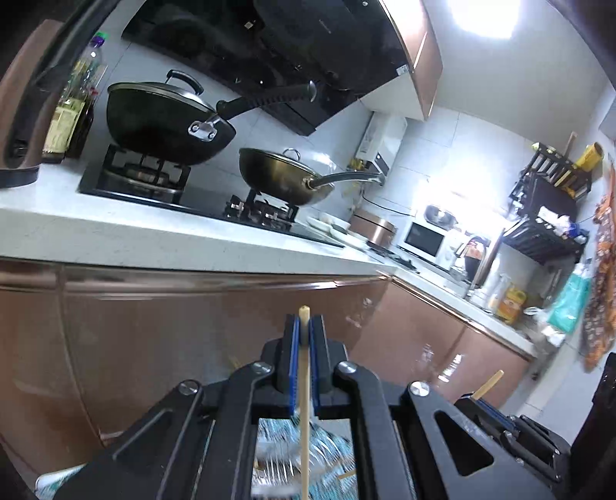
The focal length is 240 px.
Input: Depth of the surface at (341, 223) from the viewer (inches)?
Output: Somewhere near 47.6 in.
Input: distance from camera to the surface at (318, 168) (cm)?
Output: Its depth is about 122.3 cm.
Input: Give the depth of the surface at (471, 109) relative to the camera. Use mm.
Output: I'd say 1203 mm.
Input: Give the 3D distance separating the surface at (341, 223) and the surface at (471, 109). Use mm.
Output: Straight line: 1476 mm.
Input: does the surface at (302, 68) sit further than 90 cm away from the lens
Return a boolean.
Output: false
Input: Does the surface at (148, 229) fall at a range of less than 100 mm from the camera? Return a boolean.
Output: false
